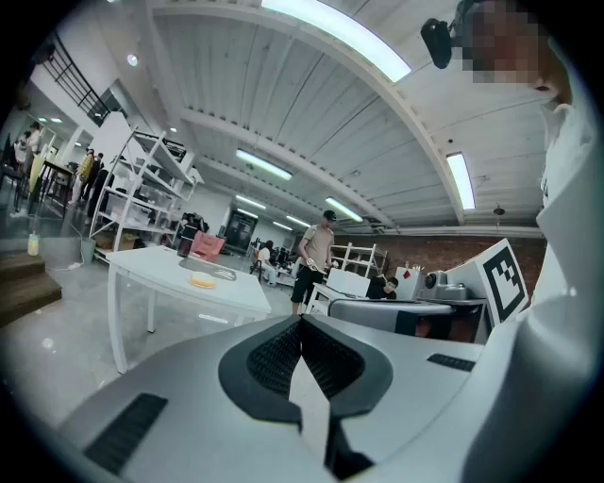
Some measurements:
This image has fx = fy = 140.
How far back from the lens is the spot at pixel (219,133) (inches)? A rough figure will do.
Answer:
94 in
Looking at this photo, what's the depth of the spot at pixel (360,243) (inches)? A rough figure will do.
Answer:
184 in
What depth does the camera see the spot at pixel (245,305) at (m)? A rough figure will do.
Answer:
0.60 m
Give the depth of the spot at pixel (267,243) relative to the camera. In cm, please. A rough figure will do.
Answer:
387 cm
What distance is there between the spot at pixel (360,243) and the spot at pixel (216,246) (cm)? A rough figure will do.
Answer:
425 cm
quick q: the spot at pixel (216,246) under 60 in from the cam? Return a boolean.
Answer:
False
